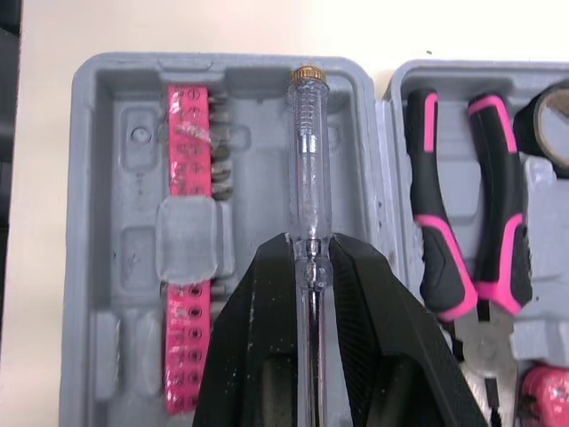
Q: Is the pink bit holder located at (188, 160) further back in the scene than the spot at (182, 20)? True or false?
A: False
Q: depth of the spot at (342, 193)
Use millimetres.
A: 140 mm
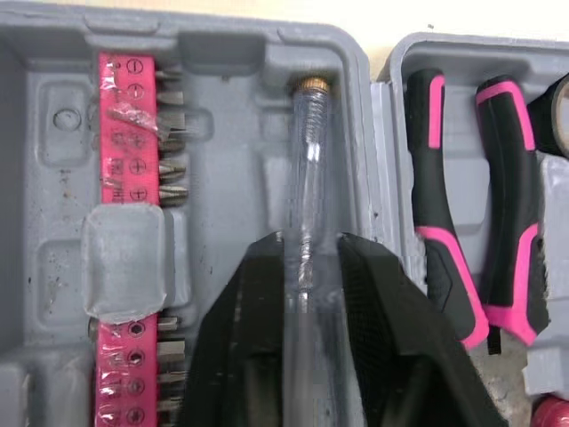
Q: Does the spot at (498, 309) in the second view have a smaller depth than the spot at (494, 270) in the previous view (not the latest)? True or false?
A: True
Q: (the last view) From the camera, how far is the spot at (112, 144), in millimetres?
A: 96 mm
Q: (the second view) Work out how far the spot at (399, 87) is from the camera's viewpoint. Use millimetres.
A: 114 mm
